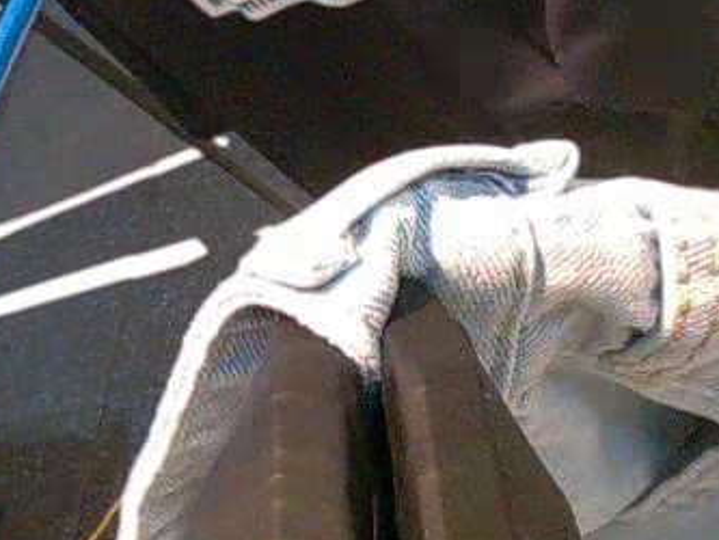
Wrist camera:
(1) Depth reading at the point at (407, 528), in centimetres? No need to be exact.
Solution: 7
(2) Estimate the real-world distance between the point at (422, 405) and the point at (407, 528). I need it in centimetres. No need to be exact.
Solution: 1
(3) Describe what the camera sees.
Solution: Two dark gripper fingers reach up from the bottom edge to a pale, bunched-up piece of fabric with visible seams, lit by bright light. Behind it are dark surfaces, with two white stripes at the left and a bit of blue in the top left corner.
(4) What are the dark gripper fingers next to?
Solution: They are right up against a pale, textured piece of fabric.
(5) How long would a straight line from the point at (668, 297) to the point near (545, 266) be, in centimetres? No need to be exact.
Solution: 2
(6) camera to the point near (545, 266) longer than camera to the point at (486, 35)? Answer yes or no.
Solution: No
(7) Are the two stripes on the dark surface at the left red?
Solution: No, they're white.
